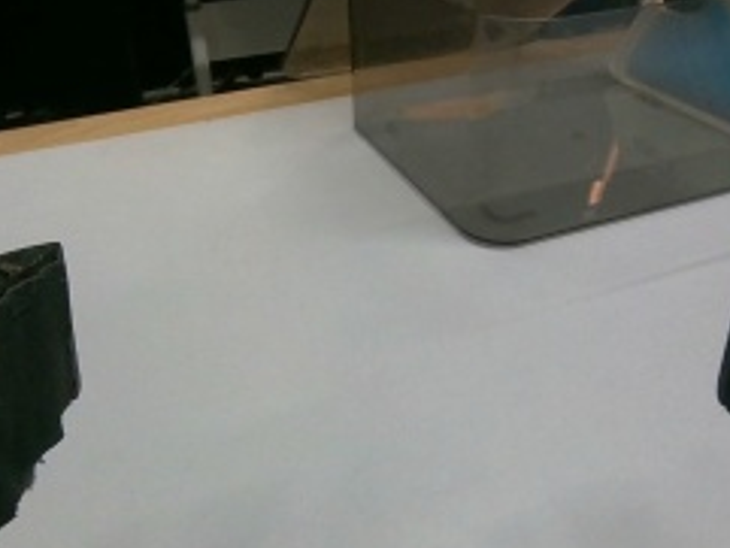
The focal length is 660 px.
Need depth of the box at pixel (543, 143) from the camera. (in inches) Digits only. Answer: 10.5
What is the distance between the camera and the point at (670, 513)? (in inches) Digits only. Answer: 7.3
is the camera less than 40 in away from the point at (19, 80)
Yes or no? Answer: no
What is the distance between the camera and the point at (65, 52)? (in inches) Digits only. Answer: 63.0
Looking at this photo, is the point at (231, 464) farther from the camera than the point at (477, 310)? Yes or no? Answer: no
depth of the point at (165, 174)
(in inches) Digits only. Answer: 14.1
